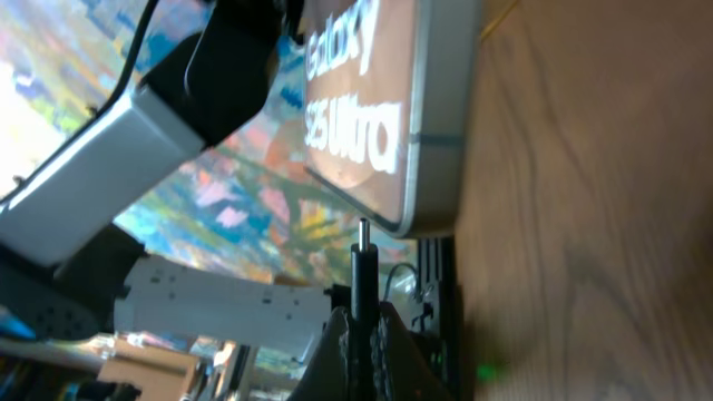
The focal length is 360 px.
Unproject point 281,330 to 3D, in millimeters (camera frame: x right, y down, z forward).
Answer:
(-70, 128, 350)

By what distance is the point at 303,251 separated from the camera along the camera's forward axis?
1391 mm

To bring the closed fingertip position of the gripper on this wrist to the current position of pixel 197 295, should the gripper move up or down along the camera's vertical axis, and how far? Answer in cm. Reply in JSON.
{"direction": "down", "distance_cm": 5.5}

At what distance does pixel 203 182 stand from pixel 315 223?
0.389 meters

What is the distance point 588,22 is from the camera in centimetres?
43.5

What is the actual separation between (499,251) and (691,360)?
0.204 meters

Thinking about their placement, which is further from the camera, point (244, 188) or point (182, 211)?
point (182, 211)

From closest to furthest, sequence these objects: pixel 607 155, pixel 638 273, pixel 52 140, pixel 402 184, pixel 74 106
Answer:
pixel 402 184
pixel 638 273
pixel 607 155
pixel 74 106
pixel 52 140

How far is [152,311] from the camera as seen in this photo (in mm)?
321

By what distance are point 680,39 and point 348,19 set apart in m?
0.406

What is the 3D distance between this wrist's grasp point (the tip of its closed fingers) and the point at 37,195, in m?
0.265

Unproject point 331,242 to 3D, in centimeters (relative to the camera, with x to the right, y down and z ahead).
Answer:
(-7.9, 15.8, 131.3)

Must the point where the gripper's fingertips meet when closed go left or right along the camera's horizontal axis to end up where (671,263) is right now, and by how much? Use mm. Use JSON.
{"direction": "right", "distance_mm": 235}

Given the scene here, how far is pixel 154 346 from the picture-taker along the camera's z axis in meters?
3.251

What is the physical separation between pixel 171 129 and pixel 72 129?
1.093 meters

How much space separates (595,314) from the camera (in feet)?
0.981

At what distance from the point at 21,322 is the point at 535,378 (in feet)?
1.432

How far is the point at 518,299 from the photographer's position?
377 millimetres

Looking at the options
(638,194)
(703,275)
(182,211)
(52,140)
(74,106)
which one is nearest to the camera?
(703,275)

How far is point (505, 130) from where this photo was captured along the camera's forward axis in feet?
1.666

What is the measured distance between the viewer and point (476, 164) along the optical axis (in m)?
0.540

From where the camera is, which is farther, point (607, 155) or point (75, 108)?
point (75, 108)

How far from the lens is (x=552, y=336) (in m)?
0.327

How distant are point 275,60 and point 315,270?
1.319 metres

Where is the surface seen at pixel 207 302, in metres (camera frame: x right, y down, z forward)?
(-0.135, 0.097, 0.335)

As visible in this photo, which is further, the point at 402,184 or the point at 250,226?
the point at 250,226

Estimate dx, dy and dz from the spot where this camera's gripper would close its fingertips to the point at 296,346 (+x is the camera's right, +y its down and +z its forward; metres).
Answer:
(-0.055, 0.110, 0.258)
